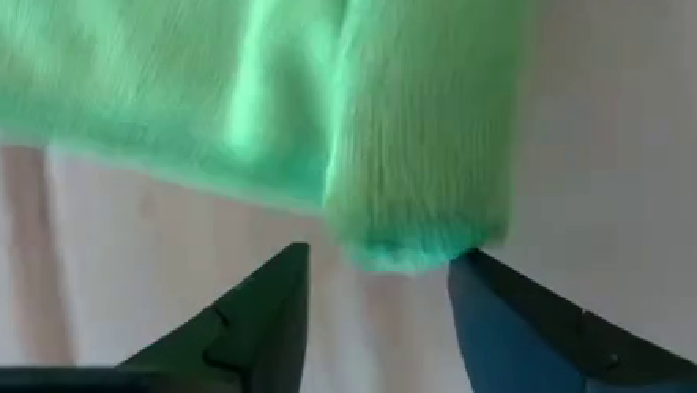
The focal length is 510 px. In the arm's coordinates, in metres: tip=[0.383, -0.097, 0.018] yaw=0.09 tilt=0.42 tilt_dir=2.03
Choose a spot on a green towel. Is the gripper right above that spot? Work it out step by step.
Green towel: at (256, 41)
Where the gripper would land: (390, 270)
Gap right in the picture: about -0.038 m
Gap up in the picture: about 0.058 m
Picture right, in the arm's axes = (cos(yaw), sin(yaw)) = (cos(0.09), sin(0.09)) = (0.996, 0.090)
Picture up, in the arm's axes = (-sin(yaw), cos(yaw)) = (-0.090, 0.996)
Move = gap right * picture right + gap up * picture up = -0.038 * (0.996, 0.090) + 0.058 * (-0.090, 0.996) = (-0.043, 0.054) m
New position = tip + move = (0.383, -0.097) + (-0.043, 0.054) = (0.340, -0.043) m
Length of the move = sqrt((-0.043)^2 + 0.054^2) = 0.069 m
Lined up (within 0.02 m)? 0.069 >= 0.02, so no
